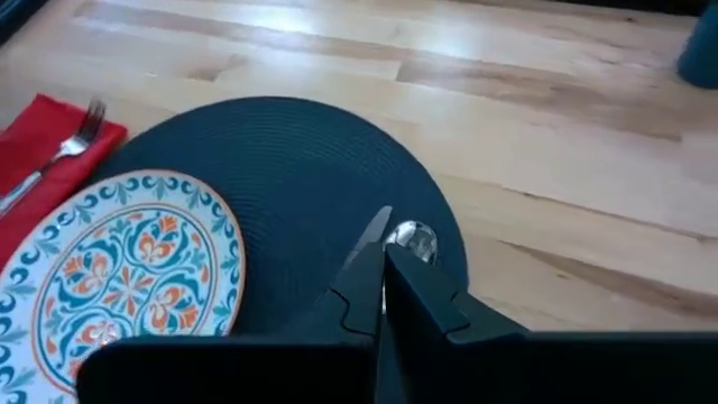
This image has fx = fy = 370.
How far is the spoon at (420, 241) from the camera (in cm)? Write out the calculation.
Actual span ≈ 3.4 cm
Opposite edges: (393, 230), (437, 248)
Apparent span = sqrt((437 - 393)^2 + (248 - 230)^2) = 48 px
Depth = focal length * actual span / apparent span = 370 * 3.4 / 48 = 26.2 cm
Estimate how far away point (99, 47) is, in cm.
44.4
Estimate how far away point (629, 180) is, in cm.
29.6
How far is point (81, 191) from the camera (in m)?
0.35
